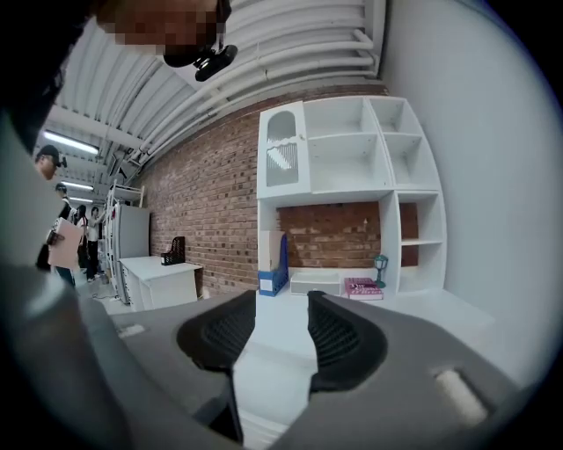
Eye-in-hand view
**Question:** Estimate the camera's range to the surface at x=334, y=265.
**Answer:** around 85.8 centimetres

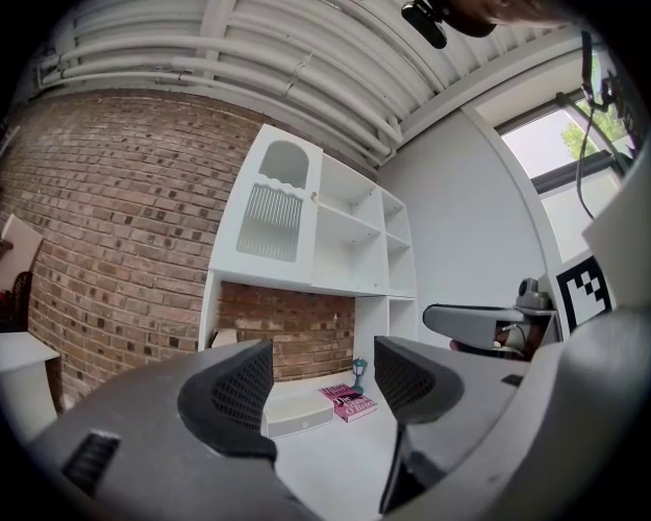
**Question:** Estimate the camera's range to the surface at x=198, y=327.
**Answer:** around 52.0 centimetres

